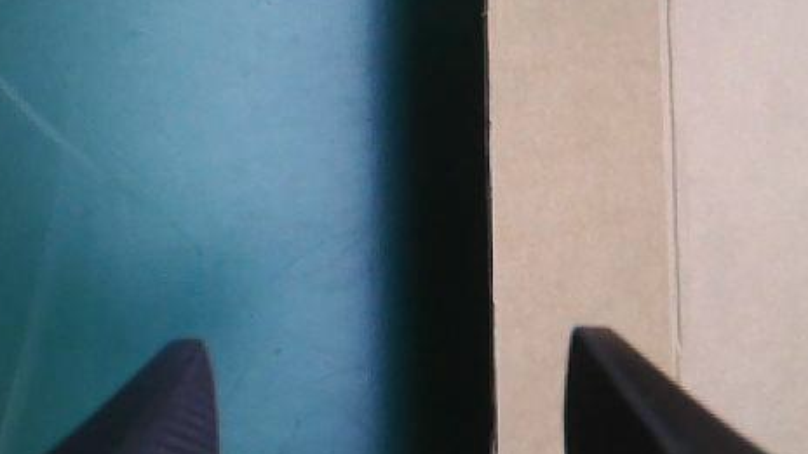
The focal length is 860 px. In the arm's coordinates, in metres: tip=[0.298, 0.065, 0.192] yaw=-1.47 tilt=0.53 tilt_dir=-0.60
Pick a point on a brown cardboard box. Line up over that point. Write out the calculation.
Brown cardboard box: at (716, 26)
Spot straight below the gripper: (229, 304)
Gap right in the picture ≈ 0.170 m
Gap up in the picture ≈ 0.084 m
Picture right, in the arm's axes = (cos(yaw), sin(yaw)) = (cos(-1.47), sin(-1.47)) = (0.101, -0.995)
Picture up, in the arm's axes = (-sin(yaw), cos(yaw)) = (0.995, 0.101)
Move = gap right × picture right + gap up × picture up = 0.170 × (0.101, -0.995) + 0.084 × (0.995, 0.101) = (0.101, -0.161) m
Target = tip + move = (0.298, 0.065) + (0.101, -0.161) = (0.399, -0.096) m
Length of the move = √(0.101² + (-0.161)²) = 0.190 m
Lined up already (within 0.02 m)? 0.190 ≥ 0.02, so no
